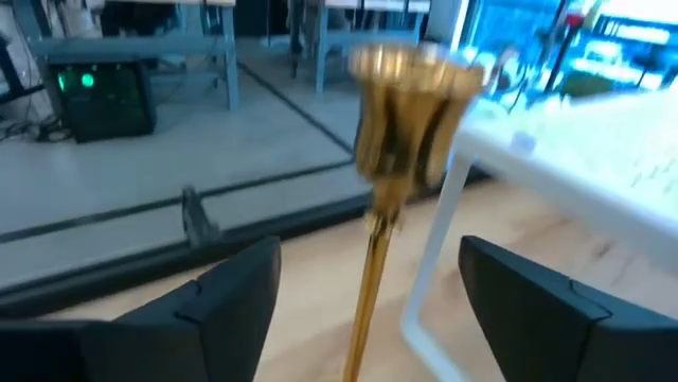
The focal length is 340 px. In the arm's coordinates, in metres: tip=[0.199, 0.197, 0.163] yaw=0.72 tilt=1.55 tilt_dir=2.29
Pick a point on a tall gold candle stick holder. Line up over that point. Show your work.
Tall gold candle stick holder: at (394, 169)
Spot straight below the gripper: (373, 255)
Gap right in the image ≈ -0.001 m
Gap up in the image ≈ -0.011 m (measured in the arm's xy plane; from this camera angle, the point appears above the landing spot)
Image right, in the arm's axes = (cos(yaw), sin(yaw)) = (cos(0.72), sin(0.72)) = (0.752, 0.659)
Image up, in the arm's axes = (-sin(yaw), cos(yaw)) = (-0.659, 0.752)
Move = gap right × image right + gap up × image up = -0.001 × (0.752, 0.659) + (-0.011) × (-0.659, 0.752) = (0.006, -0.009) m
New position = tip + move = (0.199, 0.197) + (0.006, -0.009) = (0.205, 0.188) m
Length of the move = √(0.006² + (-0.009)²) = 0.011 m
Already lined up (within 0.02 m)? 0.011 < 0.02, so yes
